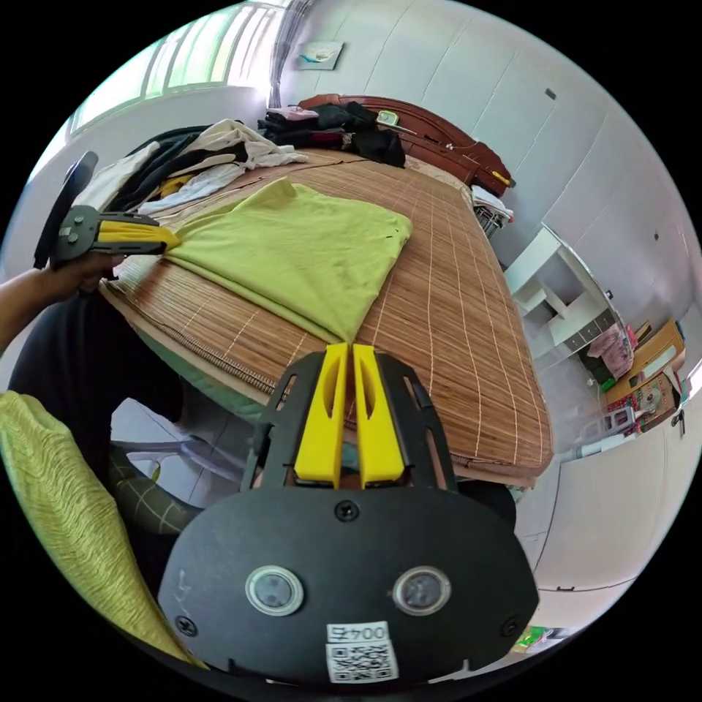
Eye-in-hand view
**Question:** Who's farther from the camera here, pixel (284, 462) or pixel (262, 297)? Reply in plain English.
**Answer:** Between pixel (284, 462) and pixel (262, 297), the greater distance from the camera belongs to pixel (262, 297).

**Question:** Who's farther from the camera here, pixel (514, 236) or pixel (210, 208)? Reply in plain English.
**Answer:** Between pixel (514, 236) and pixel (210, 208), the greater distance from the camera belongs to pixel (514, 236).

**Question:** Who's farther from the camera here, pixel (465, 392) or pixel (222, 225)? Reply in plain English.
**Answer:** Between pixel (465, 392) and pixel (222, 225), the greater distance from the camera belongs to pixel (222, 225).

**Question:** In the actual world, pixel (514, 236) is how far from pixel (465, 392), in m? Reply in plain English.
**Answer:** The actual distance between pixel (514, 236) and pixel (465, 392) is close to 2.531m.

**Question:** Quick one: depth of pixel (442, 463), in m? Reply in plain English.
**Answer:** The distance from the camera to pixel (442, 463) comes out to 0.062m.

